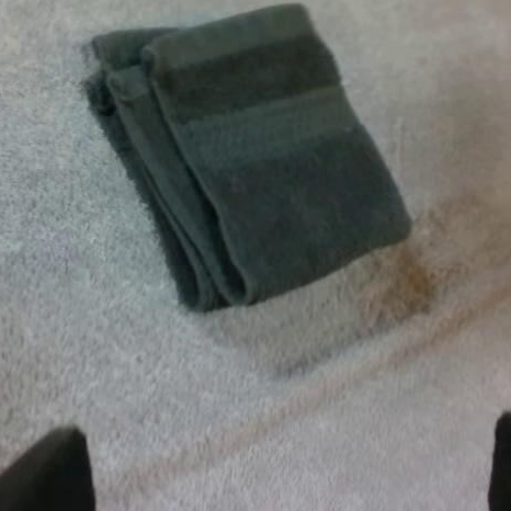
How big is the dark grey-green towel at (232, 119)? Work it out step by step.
Real size ≈ 13.4 cm
Opposite edges: (191, 29), (307, 282)
Size in the image = √((307 − 191)² + (282 − 29)²) = 278 px
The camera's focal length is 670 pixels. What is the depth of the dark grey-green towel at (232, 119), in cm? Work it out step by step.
Depth = focal length × real size / size in the image = 670 × 13.4 / 278 = 32.3 cm
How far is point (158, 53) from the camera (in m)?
0.31
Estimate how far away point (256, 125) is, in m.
0.33
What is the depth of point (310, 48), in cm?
36.8
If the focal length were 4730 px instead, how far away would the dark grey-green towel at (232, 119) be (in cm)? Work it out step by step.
Depth = focal length × real size / size in the image = 4730 × 13.4 / 278 = 228.0 cm
